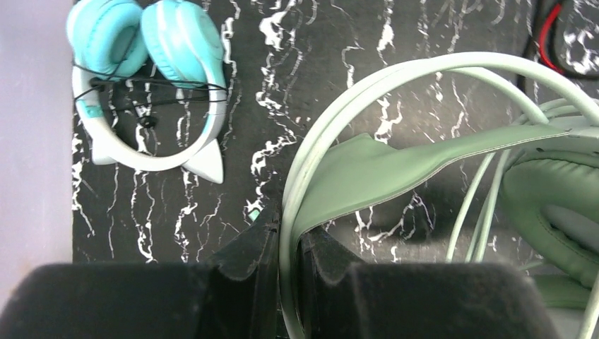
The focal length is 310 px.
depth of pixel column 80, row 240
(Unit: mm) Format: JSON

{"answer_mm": 397}

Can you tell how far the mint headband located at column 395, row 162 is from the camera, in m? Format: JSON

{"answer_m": 0.121}

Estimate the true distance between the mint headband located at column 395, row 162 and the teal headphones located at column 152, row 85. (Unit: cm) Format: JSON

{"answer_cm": 34.3}

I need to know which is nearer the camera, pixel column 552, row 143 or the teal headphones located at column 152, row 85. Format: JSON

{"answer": "pixel column 552, row 143"}

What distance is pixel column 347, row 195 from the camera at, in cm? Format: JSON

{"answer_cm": 11.4}

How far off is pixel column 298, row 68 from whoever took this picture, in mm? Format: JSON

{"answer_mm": 341}

